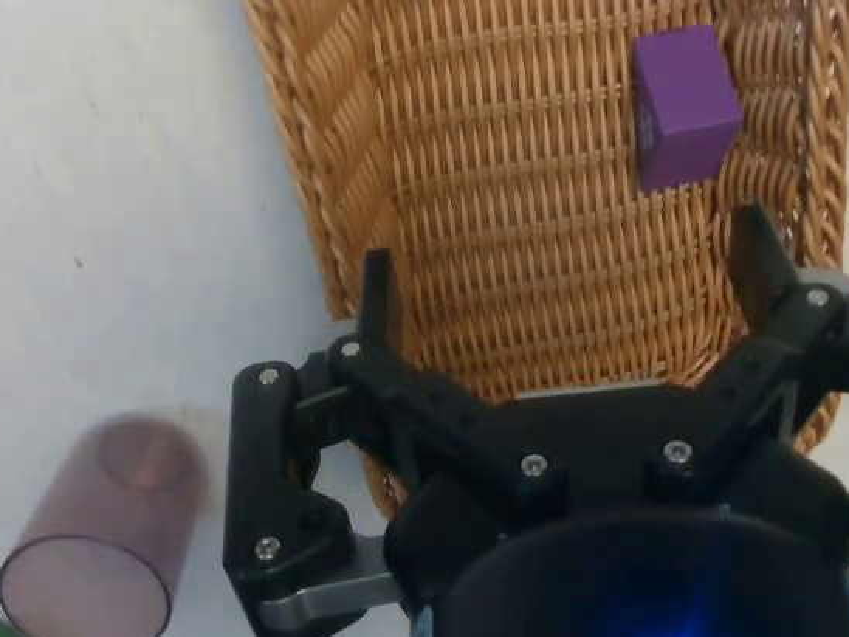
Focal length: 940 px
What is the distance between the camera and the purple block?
around 34.3 cm
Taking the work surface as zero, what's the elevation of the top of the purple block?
around 4.3 cm
